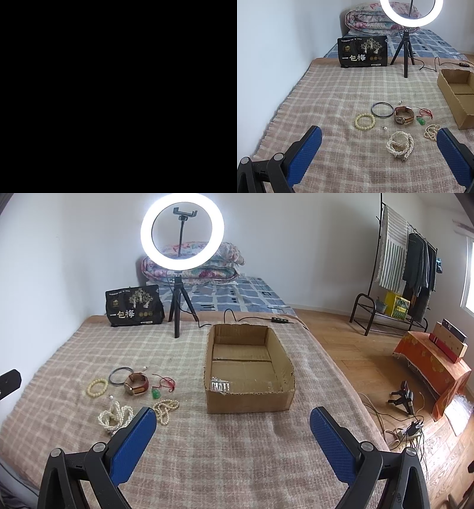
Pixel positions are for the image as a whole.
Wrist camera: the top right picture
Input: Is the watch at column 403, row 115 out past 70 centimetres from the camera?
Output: Nope.
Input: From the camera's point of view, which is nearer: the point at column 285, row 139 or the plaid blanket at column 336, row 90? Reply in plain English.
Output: The point at column 285, row 139, I think.
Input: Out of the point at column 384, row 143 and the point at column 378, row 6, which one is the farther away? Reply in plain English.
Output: The point at column 378, row 6 is further away.
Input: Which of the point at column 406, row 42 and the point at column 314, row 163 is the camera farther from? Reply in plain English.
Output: The point at column 406, row 42 is deeper.
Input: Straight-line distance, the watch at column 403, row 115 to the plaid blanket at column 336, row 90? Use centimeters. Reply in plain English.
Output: About 26.0 centimetres, straight-line.
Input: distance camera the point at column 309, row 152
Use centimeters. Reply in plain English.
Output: Estimated at 9.1 centimetres.
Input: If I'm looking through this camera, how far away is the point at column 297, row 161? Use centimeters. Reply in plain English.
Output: About 7.4 centimetres from the camera.
